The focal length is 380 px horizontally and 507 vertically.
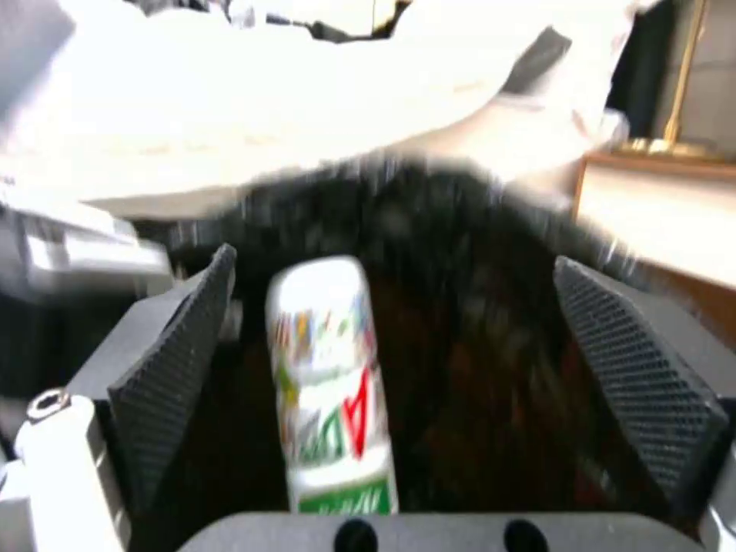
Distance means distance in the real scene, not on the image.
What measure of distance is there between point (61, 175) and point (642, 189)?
3.347 ft

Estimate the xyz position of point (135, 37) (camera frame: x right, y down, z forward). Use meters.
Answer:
(-0.311, -0.240, 0.498)

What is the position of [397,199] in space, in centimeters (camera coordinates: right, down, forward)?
(1.3, -2.5, 16.3)

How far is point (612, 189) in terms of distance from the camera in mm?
831

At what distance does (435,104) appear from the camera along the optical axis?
69.1 cm

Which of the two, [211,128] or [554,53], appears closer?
[211,128]

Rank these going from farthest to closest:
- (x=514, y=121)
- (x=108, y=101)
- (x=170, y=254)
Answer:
(x=514, y=121), (x=108, y=101), (x=170, y=254)

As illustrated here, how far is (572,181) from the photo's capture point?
3.007 feet

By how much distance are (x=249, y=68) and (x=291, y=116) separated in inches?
3.14

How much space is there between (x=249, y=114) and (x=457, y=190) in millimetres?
480

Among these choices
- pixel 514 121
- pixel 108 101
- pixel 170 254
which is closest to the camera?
pixel 170 254

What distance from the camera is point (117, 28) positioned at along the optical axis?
49.0cm

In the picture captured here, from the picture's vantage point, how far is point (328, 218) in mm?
164

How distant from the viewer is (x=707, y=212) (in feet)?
2.243

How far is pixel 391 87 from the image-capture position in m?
0.648

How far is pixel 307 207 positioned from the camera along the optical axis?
0.161 meters

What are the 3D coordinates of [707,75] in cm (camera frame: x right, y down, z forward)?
(81.8, -36.2, 88.9)

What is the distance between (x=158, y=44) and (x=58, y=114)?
14.0 centimetres

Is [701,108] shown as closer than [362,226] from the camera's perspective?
No

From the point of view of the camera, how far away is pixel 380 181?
16.2 centimetres

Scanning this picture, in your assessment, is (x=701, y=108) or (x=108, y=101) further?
(x=701, y=108)

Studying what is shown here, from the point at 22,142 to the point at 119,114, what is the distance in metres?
0.113

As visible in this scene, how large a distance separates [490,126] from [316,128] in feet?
1.305
